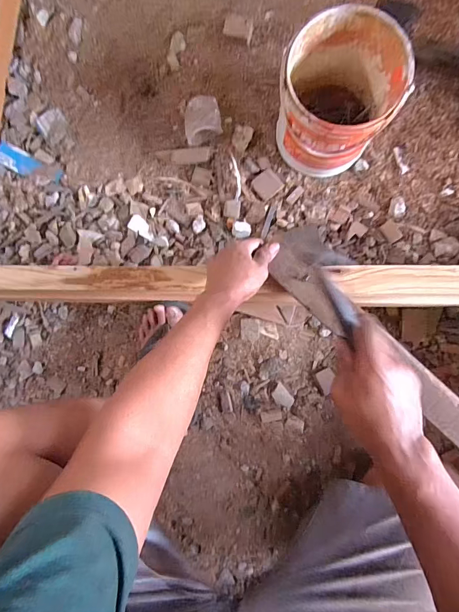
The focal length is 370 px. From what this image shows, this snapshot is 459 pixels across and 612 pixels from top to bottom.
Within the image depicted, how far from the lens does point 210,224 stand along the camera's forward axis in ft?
2.45

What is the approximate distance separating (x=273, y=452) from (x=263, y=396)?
10.9 cm

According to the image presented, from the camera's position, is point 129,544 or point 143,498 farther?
point 143,498

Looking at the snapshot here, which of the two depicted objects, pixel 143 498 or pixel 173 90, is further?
pixel 173 90

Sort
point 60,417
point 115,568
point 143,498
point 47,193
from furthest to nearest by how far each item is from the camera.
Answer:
point 47,193 > point 60,417 > point 143,498 > point 115,568

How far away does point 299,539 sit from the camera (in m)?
0.53

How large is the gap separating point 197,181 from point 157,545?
63.3cm

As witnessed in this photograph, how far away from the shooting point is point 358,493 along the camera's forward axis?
55.6 cm

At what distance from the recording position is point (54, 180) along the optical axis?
796 millimetres

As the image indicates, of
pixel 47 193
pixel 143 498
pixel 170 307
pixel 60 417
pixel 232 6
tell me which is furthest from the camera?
pixel 47 193

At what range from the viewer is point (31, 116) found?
80.8cm

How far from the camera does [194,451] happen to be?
0.71 meters

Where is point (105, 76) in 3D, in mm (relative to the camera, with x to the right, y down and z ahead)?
(-263, -482, 785)

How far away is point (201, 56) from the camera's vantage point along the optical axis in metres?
0.76

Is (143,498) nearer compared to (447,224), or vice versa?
(143,498)

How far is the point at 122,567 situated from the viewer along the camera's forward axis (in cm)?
23.1

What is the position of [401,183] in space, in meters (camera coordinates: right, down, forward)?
(0.327, -0.232, 0.723)

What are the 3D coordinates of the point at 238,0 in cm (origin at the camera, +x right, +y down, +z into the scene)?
(1.7, -58.1, 72.6)

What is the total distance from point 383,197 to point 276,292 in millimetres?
275

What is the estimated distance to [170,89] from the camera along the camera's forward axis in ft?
2.54

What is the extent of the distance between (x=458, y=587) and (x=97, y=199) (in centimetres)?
81.7

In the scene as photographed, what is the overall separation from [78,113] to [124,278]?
1.402ft

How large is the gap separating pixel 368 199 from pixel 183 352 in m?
0.52
